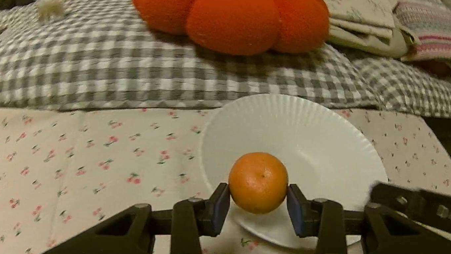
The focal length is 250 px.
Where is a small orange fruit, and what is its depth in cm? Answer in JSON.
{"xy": [257, 176], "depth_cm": 14.3}
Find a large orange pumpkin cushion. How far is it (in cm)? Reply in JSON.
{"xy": [233, 15], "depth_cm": 28.8}
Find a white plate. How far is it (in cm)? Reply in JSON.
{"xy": [327, 157], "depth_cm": 29.8}
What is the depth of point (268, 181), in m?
0.142
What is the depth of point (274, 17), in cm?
31.2
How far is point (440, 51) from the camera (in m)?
0.494
